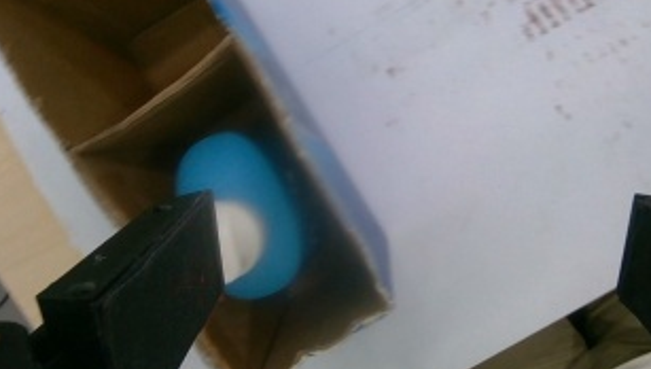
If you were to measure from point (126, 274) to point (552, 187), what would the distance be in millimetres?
373

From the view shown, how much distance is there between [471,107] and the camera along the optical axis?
37.1 cm

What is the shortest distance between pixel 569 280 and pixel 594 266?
0.99 inches

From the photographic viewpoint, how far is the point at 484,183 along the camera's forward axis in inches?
14.79

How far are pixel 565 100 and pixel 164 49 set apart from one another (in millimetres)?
327

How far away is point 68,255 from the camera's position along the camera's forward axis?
431mm

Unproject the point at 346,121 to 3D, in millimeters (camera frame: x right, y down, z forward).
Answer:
(18, -52, 381)

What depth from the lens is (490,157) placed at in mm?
373

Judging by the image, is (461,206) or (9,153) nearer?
(461,206)

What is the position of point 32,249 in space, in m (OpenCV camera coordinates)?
(-0.257, 0.057, 0.434)

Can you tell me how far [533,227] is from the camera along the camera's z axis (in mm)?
375

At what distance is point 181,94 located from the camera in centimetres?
25.5

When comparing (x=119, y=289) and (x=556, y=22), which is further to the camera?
(x=556, y=22)

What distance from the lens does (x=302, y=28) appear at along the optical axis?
378mm

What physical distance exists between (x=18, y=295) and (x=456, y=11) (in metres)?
0.456

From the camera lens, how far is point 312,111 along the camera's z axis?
382mm
